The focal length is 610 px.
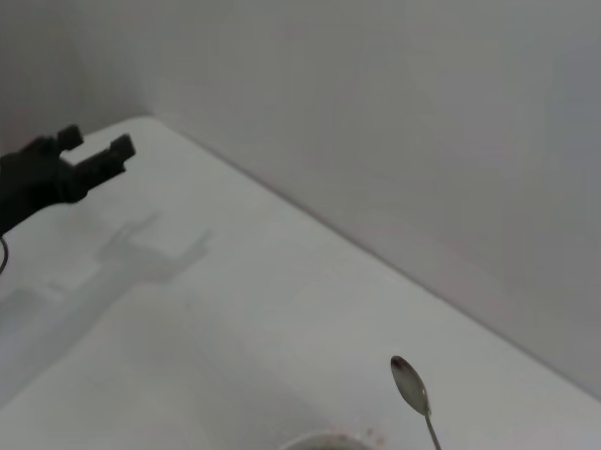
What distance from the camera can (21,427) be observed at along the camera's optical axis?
18.48 inches

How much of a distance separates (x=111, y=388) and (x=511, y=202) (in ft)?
1.106

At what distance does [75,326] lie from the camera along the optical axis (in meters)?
0.545

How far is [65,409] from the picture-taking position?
1.576 ft

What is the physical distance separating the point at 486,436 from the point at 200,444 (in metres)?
0.208

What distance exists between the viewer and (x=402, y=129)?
1.541 feet

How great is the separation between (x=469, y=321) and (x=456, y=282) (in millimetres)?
41

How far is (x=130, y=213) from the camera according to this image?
0.667 meters

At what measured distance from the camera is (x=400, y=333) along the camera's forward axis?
52.5cm

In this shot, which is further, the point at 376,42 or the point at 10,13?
the point at 10,13

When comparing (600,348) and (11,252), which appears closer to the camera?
(600,348)

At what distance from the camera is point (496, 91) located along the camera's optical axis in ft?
1.274

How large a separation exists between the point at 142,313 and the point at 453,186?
0.964 feet

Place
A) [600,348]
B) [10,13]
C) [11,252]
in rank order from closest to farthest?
1. [600,348]
2. [11,252]
3. [10,13]

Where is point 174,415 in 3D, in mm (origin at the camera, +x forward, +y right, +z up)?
(472, -96, -145)

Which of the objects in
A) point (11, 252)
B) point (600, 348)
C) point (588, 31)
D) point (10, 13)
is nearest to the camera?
point (588, 31)

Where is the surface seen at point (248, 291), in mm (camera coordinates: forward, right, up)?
(570, -48, -62)

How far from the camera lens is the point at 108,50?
82.6cm

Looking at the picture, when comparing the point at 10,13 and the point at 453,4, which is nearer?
the point at 453,4

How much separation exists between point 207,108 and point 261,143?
3.70 inches

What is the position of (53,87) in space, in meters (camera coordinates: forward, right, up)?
(1.054, -0.420, 0.234)

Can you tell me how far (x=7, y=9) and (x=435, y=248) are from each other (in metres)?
0.879

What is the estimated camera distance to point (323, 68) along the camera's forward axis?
0.513 meters
